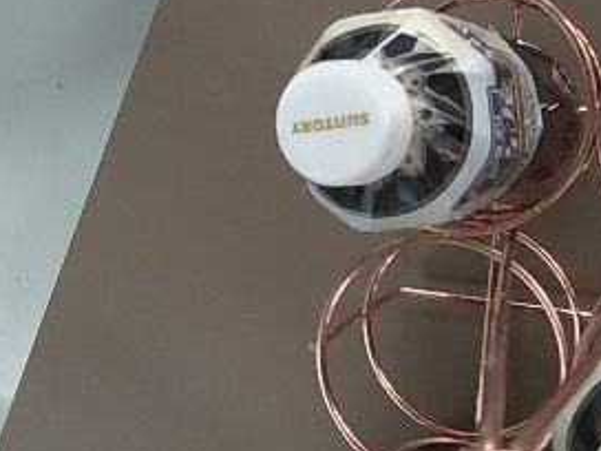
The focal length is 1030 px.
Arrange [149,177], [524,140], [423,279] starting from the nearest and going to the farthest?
[524,140] → [423,279] → [149,177]

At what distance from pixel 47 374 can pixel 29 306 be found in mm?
126

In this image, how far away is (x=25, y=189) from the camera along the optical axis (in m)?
0.64

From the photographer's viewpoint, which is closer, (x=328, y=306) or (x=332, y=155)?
(x=332, y=155)

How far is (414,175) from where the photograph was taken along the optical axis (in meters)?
0.27

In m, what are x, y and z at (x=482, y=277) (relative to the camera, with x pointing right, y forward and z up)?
(0.082, 0.463, -0.024)

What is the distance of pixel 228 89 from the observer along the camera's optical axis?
486 mm

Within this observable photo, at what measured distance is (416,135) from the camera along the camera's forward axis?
0.27 m

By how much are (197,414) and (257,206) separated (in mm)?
104

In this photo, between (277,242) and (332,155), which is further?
(277,242)

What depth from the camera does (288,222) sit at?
0.48 metres

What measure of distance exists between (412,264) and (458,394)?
0.06 metres

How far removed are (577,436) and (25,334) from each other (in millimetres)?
442

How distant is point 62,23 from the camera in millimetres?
619

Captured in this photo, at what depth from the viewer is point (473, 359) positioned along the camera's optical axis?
1.530ft

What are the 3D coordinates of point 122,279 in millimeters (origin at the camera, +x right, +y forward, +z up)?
(-86, 510, -26)

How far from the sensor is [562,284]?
449 mm

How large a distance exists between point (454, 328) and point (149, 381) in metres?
0.15

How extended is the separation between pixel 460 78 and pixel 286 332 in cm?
24.5

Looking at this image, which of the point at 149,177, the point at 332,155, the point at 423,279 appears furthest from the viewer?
the point at 149,177

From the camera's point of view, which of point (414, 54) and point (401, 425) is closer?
point (414, 54)

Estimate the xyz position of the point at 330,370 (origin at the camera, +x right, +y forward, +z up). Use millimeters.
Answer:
(14, 485, -67)

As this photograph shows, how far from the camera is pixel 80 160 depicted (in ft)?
2.05
